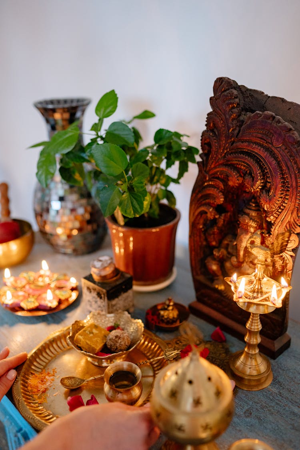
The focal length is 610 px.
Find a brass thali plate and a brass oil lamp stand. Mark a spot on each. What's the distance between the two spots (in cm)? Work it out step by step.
Brass thali plate: pixel (78, 367), depth ≈ 90.3 cm
Brass oil lamp stand: pixel (257, 305), depth ≈ 82.6 cm
Offset in the image plane ≈ 27.1 cm
Depth offset = 90.3 - 82.6 = 7.7 cm
Total distance = √(offset in the image plane² + depth offset²) = √(27.1² + 7.7²) = 28.2 cm
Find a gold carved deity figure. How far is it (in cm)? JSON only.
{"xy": [234, 245], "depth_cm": 93.9}
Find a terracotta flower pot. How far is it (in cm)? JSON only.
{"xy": [146, 248], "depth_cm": 104.0}
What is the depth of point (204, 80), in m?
1.06
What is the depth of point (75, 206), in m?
1.18
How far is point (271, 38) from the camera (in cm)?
94.0
